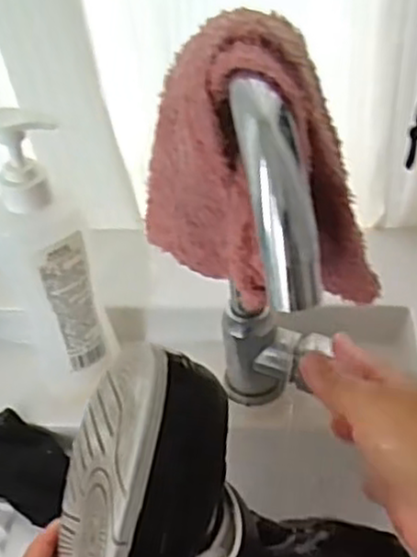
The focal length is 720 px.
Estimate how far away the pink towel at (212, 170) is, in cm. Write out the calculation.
Opposite edges: (189, 38), (264, 306)
True size ≈ 13.7 cm
Size in pixels = √((264 - 189)² + (306 - 38)²) = 278 px
Distance from the camera = focal length × true size / size in pixels = 720 × 13.7 / 278 = 35.5 cm
